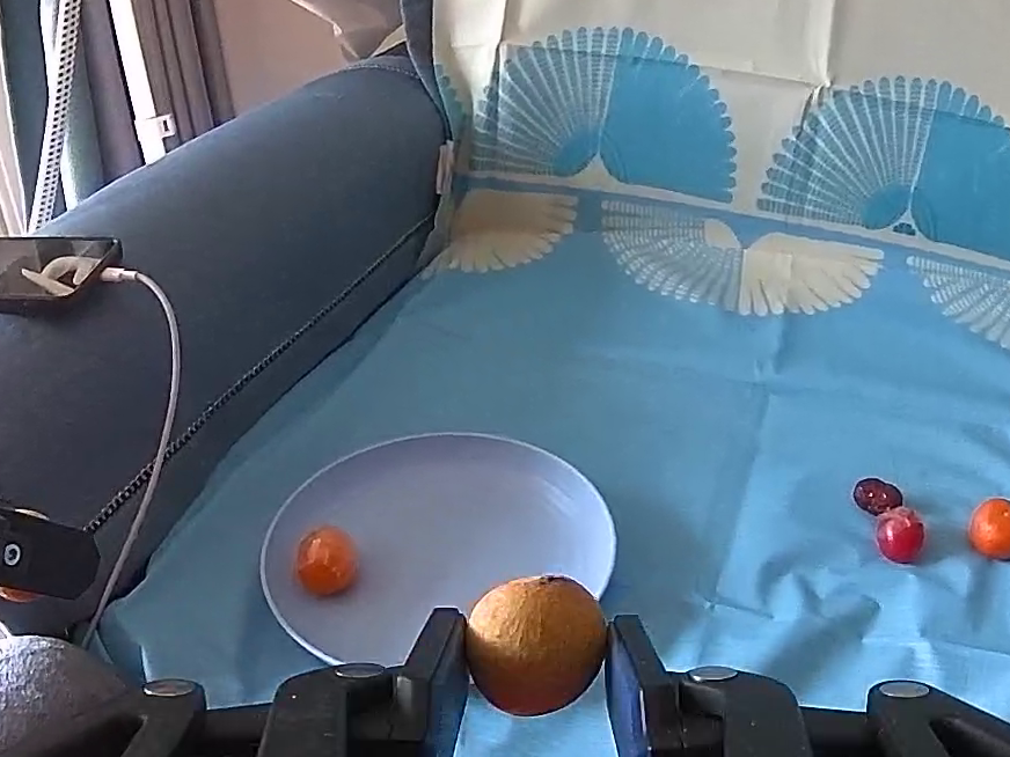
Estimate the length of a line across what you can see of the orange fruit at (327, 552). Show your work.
Real size ≈ 4.0 cm
Opposite edges: (327, 526), (327, 596)
Size in the image = 596 - 526 = 70 px
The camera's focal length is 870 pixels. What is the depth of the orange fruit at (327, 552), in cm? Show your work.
Distance from the camera = focal length · real size / size in the image = 870 · 4.0 / 70 = 49.7 cm
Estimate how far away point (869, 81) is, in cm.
71.7
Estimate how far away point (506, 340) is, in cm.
70.1
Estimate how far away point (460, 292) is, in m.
0.759
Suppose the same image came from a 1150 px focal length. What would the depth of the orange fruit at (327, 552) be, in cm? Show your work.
Distance from the camera = focal length · real size / size in the image = 1150 · 4.0 / 70 = 65.7 cm
